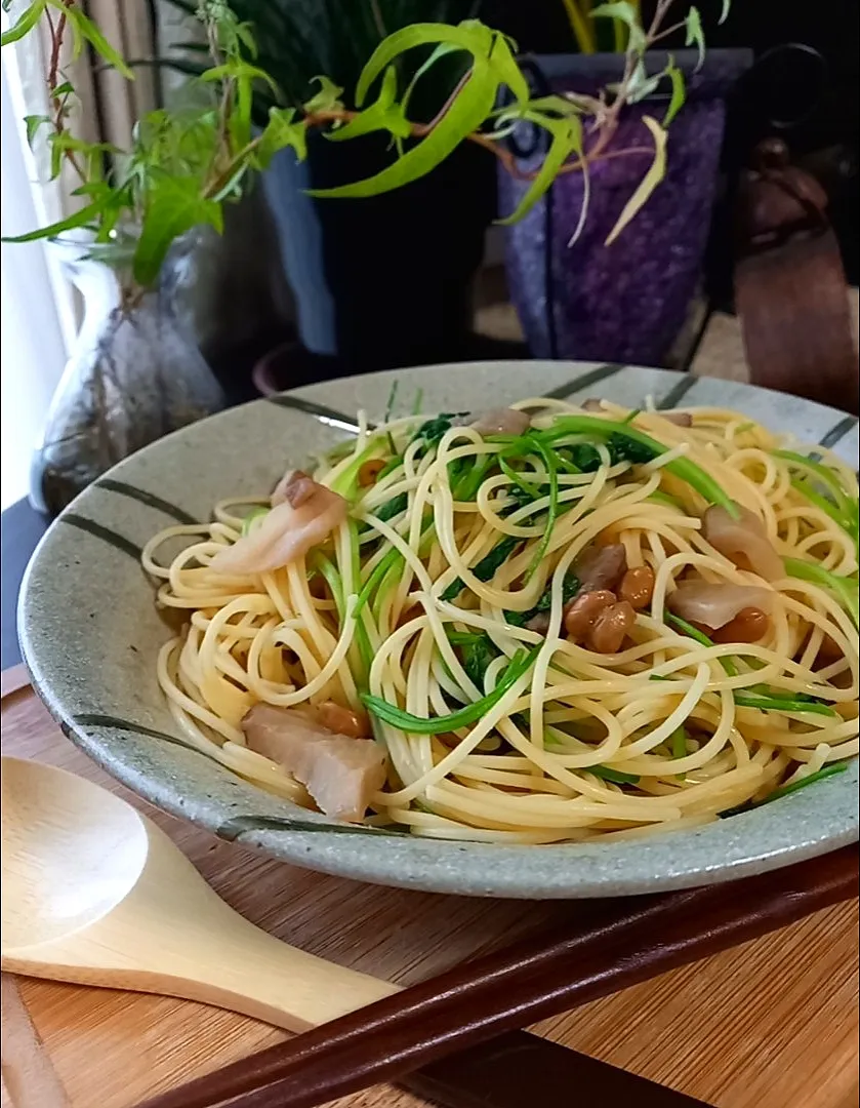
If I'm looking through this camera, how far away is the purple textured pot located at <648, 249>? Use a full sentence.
The camera sees the purple textured pot located at <648, 249> at a depth of 0.667 m.
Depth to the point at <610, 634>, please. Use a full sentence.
Along the camera's viewing axis, the point at <610, 634> is 0.480 m out.
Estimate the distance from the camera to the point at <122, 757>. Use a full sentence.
The camera is separated from the point at <122, 757> by 0.431 m.
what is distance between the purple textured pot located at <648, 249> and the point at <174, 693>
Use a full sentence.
Between the purple textured pot located at <648, 249> and the point at <174, 693>, the distance is 0.289 m.
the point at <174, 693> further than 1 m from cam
Nope.
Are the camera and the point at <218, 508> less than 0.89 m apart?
Yep.
